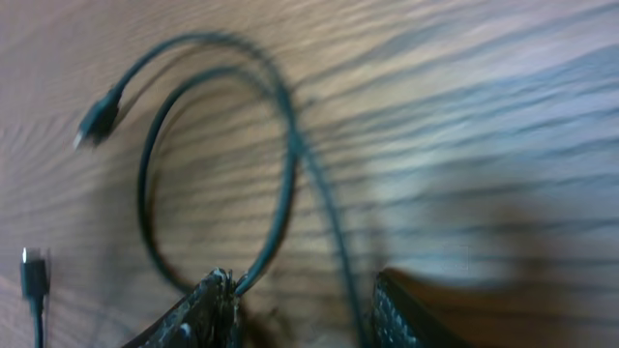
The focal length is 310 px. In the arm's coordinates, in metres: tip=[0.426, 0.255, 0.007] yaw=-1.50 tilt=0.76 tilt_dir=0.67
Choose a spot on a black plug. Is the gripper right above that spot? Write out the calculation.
Black plug: pixel (98, 122)
Going straight down, the gripper lands at: (327, 280)
Gap right in the picture ≈ -0.145 m
Gap up in the picture ≈ 0.077 m
Picture right, in the arm's axes = (cos(yaw), sin(yaw)) = (cos(-1.50), sin(-1.50)) = (0.071, -0.997)
Picture up, in the arm's axes = (-sin(yaw), cos(yaw)) = (0.997, 0.071)
Move = gap right × picture right + gap up × picture up = -0.145 × (0.071, -0.997) + 0.077 × (0.997, 0.071) = (0.066, 0.150) m
Target = tip + move = (0.426, 0.255) + (0.066, 0.150) = (0.492, 0.405) m
Length of the move = √(0.066² + 0.150²) = 0.164 m
Lined up (within 0.02 m)? 0.164 ≥ 0.02, so no
